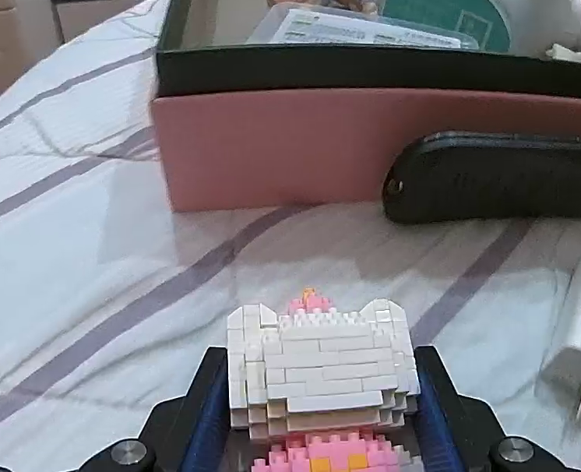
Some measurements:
What depth would a depth sensor at the camera report for the spot at (401, 152) in centimeters? 14.7 cm
What's the distance from my viewpoint to the spot at (114, 163) in centimeters? 17.1 cm
how far away is the spot at (44, 6) from the camera in this shot
I need it in centimeters. 94.9 cm
